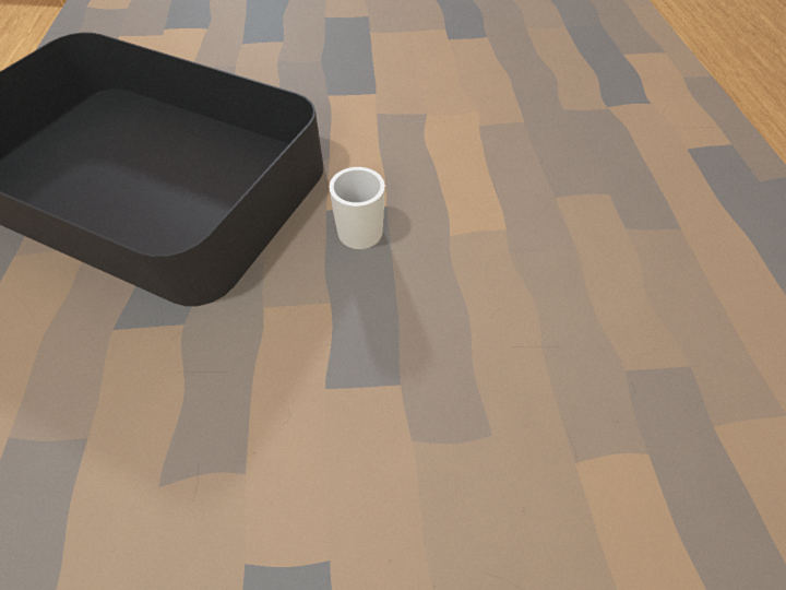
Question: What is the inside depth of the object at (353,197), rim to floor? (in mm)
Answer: 40 mm

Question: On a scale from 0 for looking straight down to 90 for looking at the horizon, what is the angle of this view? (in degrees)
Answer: 34°

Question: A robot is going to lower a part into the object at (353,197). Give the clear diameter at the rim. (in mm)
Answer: 33 mm

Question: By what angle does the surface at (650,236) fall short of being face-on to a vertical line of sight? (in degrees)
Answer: 0°

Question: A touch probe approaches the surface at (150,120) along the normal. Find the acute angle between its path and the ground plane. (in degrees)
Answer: 90°

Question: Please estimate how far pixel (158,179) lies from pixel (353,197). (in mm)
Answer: 172 mm

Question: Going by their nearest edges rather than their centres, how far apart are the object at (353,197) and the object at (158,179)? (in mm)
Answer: 38 mm

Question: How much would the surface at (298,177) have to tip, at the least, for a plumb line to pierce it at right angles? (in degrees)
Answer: 90°

